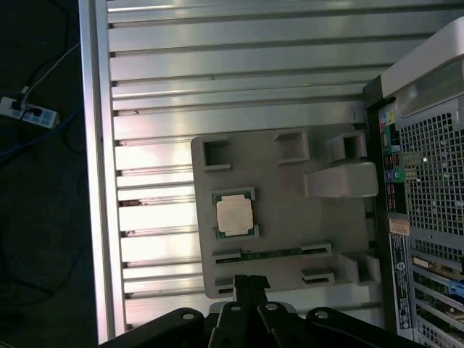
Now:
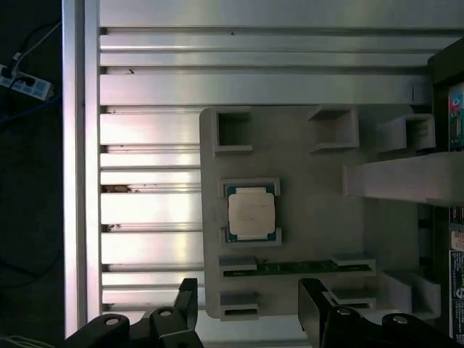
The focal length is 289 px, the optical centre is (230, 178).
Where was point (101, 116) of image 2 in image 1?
[116, 148]
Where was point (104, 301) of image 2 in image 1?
[125, 291]
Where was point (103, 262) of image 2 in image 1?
[123, 260]
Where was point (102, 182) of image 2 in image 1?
[119, 198]
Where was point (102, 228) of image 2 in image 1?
[121, 234]
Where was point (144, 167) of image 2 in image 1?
[151, 185]
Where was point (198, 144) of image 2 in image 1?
[191, 165]
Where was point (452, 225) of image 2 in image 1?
[389, 214]
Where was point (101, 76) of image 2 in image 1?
[114, 118]
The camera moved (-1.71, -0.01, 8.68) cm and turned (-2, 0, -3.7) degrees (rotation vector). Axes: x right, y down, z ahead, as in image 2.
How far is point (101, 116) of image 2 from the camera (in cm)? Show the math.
In image 1: (116, 148)
Lens distortion: small
With the camera's turn undone = (116, 148) rotated by (2, 0, 3.7) degrees = (118, 130)
Parallax in x = 118 - 101 = 17 px
Pixels from centre = 118 - 230 = -112 px
Depth = (focal length * move right - pixels from centre * move ahead) / parallax = (289 * (-1.71) - (-112) * 8.68) / 17 = (-494.19 - (-972.16)) / 17 = 477.97 / 17 = 28.1 cm
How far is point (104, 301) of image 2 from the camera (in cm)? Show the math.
In image 1: (125, 291)
Lens distortion: small
With the camera's turn undone = (125, 291) rotated by (2, 0, 3.7) degrees = (120, 273)
Parallax in y = 273 - 301 = -28 px
Pixels from centre = 273 - 178 = 95 px
Depth = (focal length * move down - pixels from centre * move ahead) / parallax = (289 * (-0.01) - 95 * 8.68) / (-28) = (-2.89 - 824.6) / (-28) = -827.49 / (-28) = 29.6 cm
